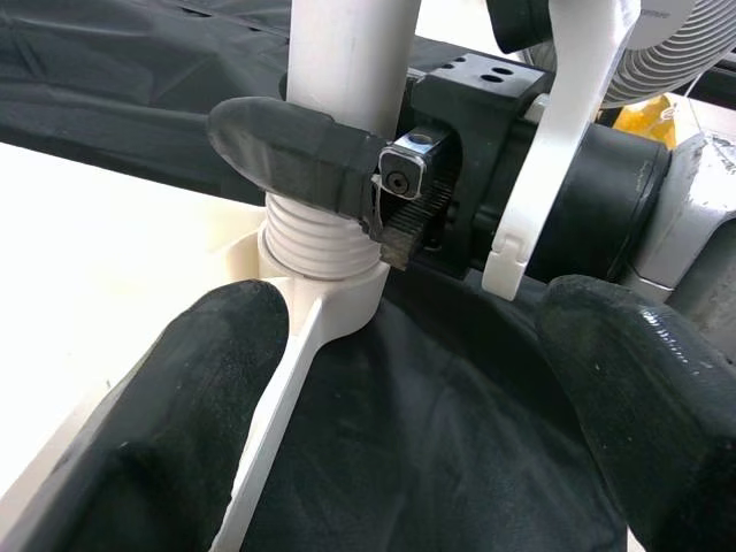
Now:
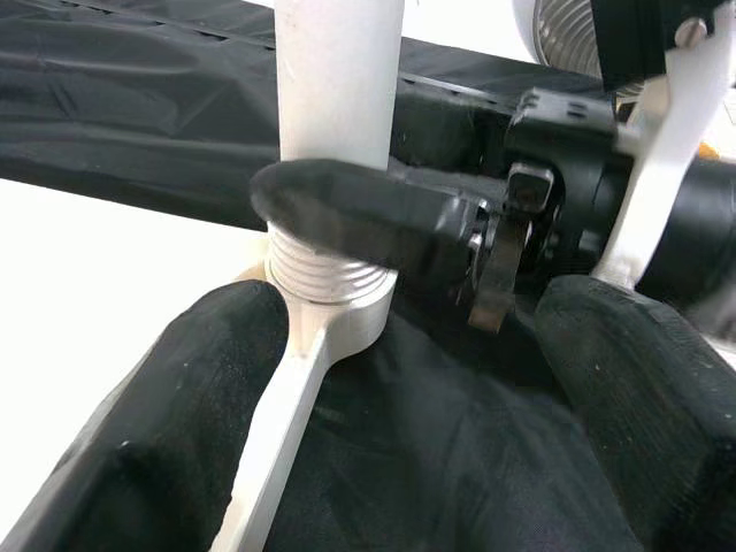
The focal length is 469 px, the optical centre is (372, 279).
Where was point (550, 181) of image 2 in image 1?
moved
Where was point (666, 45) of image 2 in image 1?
moved
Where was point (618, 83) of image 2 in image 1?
moved
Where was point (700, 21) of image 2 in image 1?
out of view
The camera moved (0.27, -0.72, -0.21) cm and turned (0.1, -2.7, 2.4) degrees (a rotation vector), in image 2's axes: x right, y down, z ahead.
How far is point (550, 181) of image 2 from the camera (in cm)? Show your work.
Same point in image 1: it moved, so can't triangulate
Depth by eye ≈ 10.8 cm
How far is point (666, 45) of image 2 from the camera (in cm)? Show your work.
Same point in image 1: it moved, so can't triangulate
Depth by eye ≈ 9.0 cm
